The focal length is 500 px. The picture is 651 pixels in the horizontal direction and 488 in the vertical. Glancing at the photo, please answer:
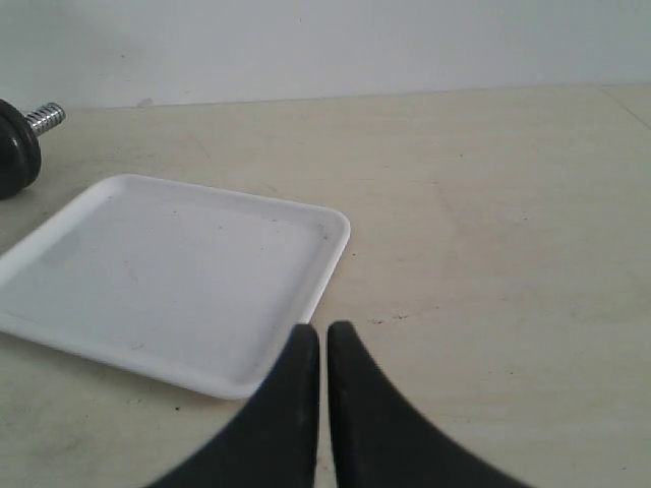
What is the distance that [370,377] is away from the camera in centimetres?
8.8

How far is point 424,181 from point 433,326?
0.189m

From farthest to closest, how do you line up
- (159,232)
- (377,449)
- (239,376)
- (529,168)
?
(529,168) > (159,232) > (239,376) > (377,449)

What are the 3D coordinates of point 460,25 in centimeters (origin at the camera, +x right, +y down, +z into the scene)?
(16.6, -24.0, 61.6)

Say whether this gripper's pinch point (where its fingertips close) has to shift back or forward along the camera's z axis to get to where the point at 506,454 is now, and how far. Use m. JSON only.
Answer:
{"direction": "forward", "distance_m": 0.149}

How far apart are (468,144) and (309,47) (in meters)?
0.233

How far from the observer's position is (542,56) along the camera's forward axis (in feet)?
2.110

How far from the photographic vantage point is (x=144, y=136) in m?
0.597

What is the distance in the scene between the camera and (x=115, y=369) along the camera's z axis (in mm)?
326

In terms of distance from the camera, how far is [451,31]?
2.030ft

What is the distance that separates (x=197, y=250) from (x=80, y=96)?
0.370 metres

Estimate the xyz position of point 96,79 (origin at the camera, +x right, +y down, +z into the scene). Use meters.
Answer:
(-0.291, -0.182, 0.645)

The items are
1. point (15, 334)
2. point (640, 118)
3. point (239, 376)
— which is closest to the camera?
point (239, 376)

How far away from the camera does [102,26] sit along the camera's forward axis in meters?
0.606

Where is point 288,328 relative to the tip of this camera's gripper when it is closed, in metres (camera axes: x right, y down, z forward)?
(-0.026, 0.039, 0.225)

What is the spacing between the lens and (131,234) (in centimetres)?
43.9

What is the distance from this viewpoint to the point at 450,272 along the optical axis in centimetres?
38.6

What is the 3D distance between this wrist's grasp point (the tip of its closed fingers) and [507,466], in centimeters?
19.6

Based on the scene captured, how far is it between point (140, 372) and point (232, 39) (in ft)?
1.440

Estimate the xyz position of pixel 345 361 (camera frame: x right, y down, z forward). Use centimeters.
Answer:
(0.4, 2.6, 9.5)

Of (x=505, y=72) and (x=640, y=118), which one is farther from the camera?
(x=505, y=72)

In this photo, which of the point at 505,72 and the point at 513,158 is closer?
the point at 513,158

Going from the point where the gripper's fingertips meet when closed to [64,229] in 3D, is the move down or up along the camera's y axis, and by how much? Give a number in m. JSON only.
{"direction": "up", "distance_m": 0.028}

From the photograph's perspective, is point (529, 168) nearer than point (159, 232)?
No

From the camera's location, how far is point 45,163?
21.73 inches

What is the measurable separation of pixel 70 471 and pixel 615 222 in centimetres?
43.6

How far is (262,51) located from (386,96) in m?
0.170
